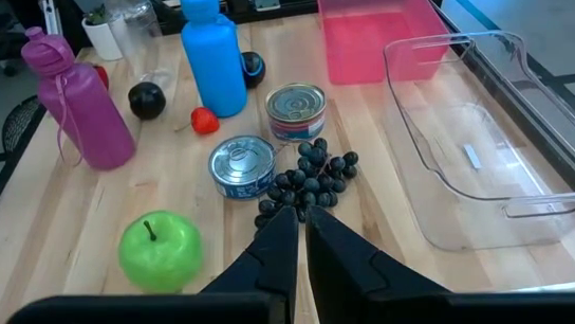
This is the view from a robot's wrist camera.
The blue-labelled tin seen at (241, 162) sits 42.9 cm from the camera.
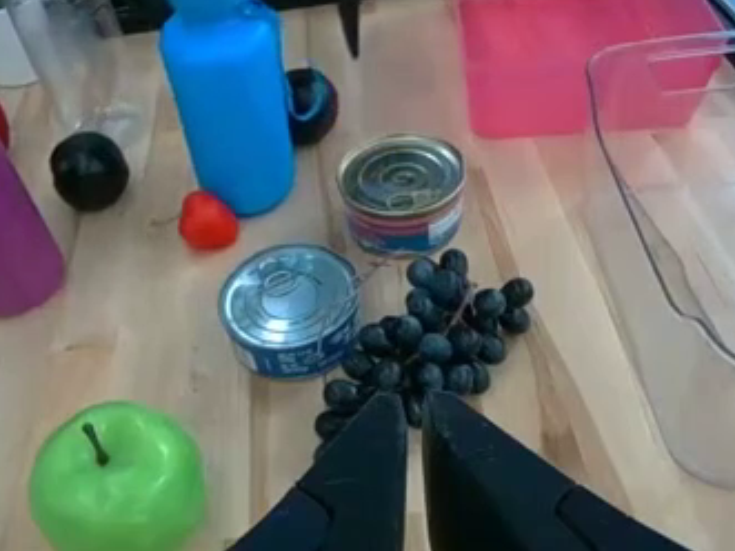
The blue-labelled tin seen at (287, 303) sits 42.8 cm from the camera.
